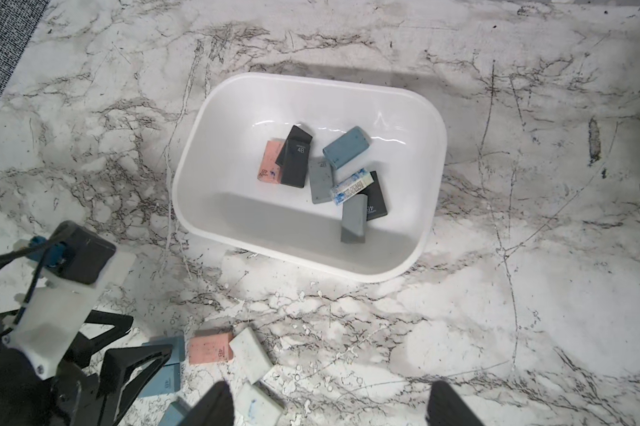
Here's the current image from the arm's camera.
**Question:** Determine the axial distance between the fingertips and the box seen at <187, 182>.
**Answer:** 0.240 meters

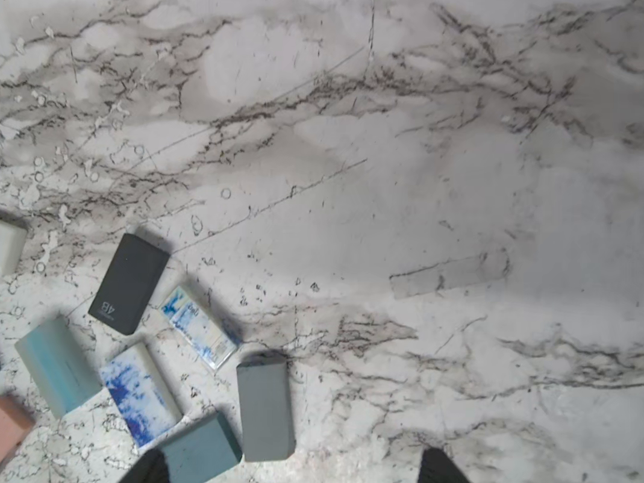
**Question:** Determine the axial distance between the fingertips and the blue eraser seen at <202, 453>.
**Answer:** 0.078 meters

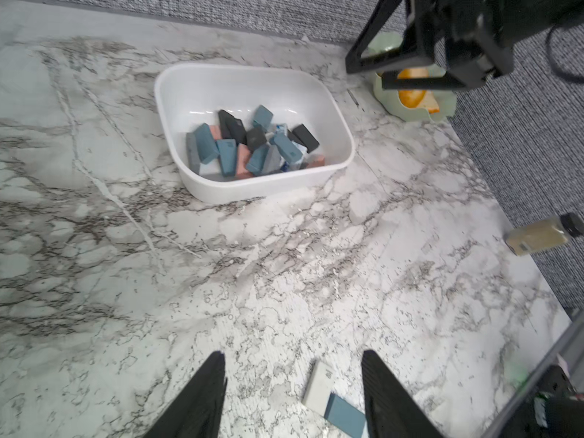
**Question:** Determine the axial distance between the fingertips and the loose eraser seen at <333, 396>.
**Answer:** 0.096 meters

